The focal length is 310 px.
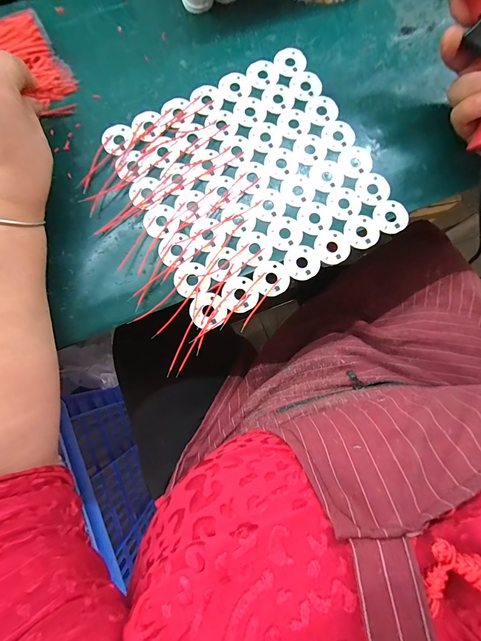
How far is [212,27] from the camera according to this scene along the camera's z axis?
1.035 ft

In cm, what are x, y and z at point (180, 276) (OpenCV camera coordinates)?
(-5.2, -3.8, 26.7)

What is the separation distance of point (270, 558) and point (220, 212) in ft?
0.823

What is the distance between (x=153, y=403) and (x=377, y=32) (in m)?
0.478

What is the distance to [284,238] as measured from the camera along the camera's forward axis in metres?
0.274

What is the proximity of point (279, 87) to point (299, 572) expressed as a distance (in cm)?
37.8

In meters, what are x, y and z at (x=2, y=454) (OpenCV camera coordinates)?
(-0.147, 0.083, 0.190)

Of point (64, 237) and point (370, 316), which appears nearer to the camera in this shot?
point (64, 237)

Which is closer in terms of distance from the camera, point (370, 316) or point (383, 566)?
point (383, 566)

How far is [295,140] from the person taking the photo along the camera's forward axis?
291mm

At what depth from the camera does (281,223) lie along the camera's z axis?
10.87 inches

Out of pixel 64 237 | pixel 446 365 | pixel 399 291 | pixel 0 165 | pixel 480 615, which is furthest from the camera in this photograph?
pixel 399 291

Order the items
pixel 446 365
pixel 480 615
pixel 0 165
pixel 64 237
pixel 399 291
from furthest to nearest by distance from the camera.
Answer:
pixel 399 291 → pixel 446 365 → pixel 64 237 → pixel 0 165 → pixel 480 615

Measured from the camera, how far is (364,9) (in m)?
0.317

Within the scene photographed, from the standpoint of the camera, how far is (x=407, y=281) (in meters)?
0.403

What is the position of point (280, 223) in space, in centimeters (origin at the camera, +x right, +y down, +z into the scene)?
(3.5, -8.6, 27.6)

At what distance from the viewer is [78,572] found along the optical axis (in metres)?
0.167

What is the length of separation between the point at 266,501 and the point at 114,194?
0.272m

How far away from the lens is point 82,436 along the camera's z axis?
1.879 ft

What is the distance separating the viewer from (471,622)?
0.441ft

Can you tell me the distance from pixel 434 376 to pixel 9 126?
441 mm

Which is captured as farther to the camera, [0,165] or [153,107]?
[153,107]

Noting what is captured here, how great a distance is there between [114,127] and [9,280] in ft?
0.577
